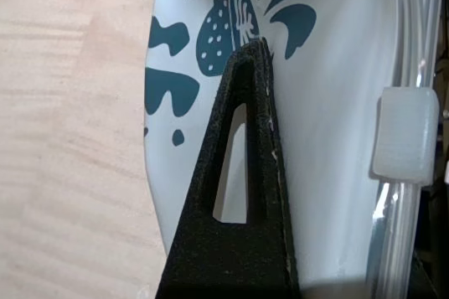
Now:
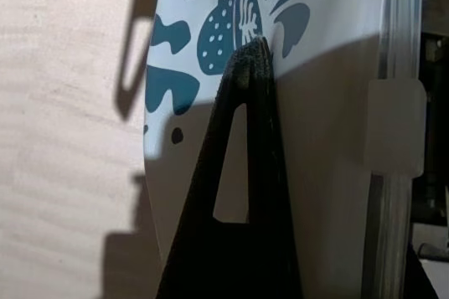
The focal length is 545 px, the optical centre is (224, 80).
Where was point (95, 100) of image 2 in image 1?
[103, 150]
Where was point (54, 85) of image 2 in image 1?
[70, 136]
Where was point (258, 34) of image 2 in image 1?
moved
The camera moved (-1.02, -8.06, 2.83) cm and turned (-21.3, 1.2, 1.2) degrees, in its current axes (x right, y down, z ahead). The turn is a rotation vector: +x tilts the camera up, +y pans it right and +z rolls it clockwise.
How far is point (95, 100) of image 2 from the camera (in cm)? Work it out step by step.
Same point in image 1: (103, 150)
Lens distortion: small
Without the rotation = (103, 150) rotated by (21.3, -1.2, -1.2) degrees = (87, -53)
Parallax in y = -53 - 100 = -153 px
Pixels from centre = -53 - 80 = -133 px
Depth = (focal length · move down - pixels from centre · move ahead) / parallax = (545 · (-8.06) - (-133) · 2.83) / (-153) = (-4392.7 - (-376.39)) / (-153) = -4016.31 / (-153) = 26.3 cm
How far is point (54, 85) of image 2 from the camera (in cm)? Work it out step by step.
Same point in image 1: (70, 136)
Lens distortion: small
Without the rotation = (70, 136) rotated by (21.3, -1.2, -1.2) degrees = (52, -67)
Parallax in y = -67 - 85 = -152 px
Pixels from centre = -67 - 80 = -147 px
Depth = (focal length · move down - pixels from centre · move ahead) / parallax = (545 · (-8.06) - (-147) · 2.83) / (-152) = (-4392.7 - (-416.01)) / (-152) = -3976.69 / (-152) = 26.2 cm
